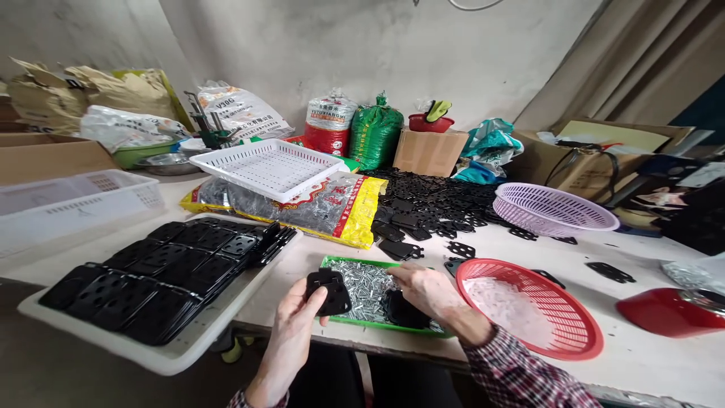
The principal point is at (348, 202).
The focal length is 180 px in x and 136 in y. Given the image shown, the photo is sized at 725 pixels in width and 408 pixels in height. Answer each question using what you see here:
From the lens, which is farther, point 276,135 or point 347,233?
point 276,135

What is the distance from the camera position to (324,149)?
3.656ft

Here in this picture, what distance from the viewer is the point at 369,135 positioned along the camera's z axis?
101.3 centimetres

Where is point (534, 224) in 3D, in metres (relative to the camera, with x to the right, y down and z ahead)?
(0.590, 0.091, 0.567)

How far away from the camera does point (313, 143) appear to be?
111.2cm

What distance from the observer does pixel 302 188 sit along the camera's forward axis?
53.2cm

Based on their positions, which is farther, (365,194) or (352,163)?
(352,163)

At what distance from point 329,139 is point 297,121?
0.413 meters

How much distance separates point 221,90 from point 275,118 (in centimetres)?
33.8

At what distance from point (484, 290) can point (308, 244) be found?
41.6 cm

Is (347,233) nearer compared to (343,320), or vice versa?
(343,320)

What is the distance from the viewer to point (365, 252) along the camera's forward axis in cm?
47.1

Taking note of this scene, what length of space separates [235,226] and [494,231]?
802 millimetres

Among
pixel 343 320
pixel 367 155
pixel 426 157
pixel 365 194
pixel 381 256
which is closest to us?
pixel 343 320

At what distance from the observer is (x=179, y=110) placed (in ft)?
4.387

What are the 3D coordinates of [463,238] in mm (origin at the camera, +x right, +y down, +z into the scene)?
(352, 146, 547)

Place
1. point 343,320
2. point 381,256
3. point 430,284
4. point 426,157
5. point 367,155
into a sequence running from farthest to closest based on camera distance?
point 367,155 > point 426,157 > point 381,256 > point 343,320 > point 430,284

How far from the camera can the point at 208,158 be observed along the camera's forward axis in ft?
1.796

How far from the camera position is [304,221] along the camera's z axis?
1.589 feet

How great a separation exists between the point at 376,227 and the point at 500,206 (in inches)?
18.45

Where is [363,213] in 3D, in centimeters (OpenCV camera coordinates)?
(4.0, 4.1, 50.5)

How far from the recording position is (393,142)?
1.059 metres

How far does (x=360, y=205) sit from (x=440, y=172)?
0.674 meters
